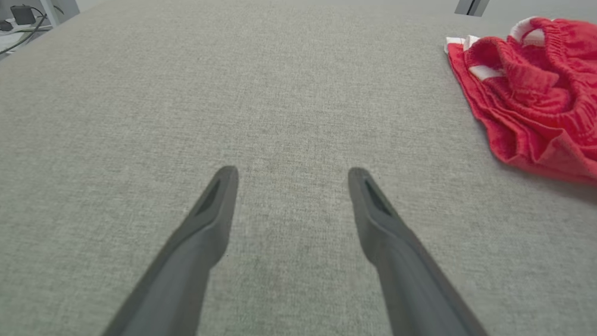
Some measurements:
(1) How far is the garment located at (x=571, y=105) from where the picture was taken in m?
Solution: 0.170 m.
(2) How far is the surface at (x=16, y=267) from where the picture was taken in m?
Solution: 0.127 m.
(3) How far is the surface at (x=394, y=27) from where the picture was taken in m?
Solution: 0.304 m.
